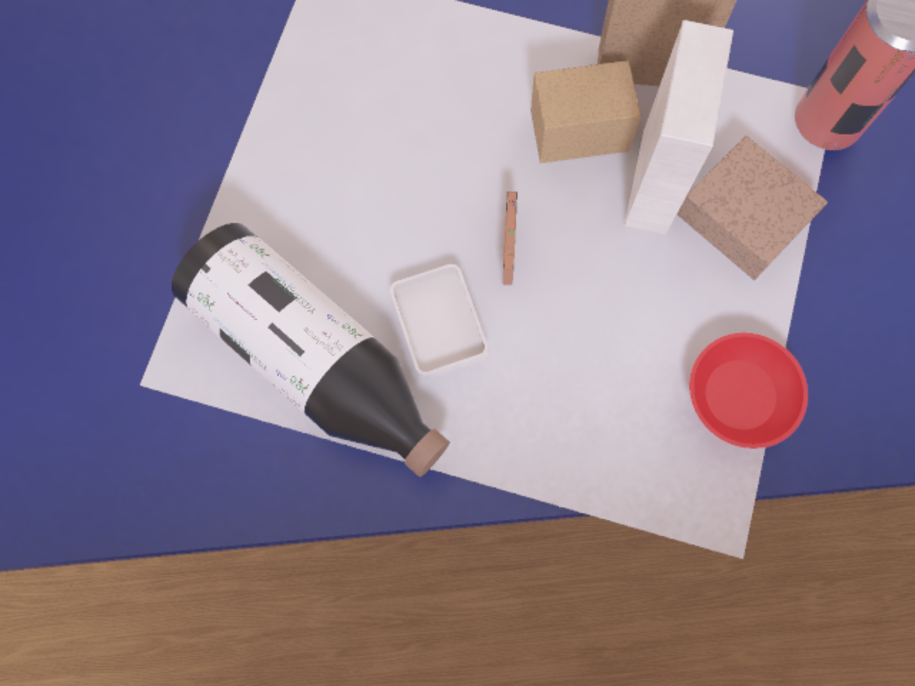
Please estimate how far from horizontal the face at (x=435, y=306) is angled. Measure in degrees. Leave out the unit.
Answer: 0
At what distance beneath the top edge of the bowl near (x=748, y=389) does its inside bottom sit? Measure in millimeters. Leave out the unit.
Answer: 18
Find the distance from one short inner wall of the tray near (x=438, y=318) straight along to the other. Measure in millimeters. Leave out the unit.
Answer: 68
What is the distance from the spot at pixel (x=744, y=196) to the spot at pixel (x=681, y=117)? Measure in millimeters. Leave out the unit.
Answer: 122
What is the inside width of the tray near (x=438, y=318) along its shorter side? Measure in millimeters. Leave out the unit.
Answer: 48
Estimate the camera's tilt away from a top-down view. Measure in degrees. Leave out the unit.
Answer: 15
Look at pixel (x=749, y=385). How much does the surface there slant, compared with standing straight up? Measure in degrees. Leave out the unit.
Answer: 90
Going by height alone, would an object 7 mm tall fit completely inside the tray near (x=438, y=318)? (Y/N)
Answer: Y
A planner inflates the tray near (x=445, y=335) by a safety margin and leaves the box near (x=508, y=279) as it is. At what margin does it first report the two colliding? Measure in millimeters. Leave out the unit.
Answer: 26
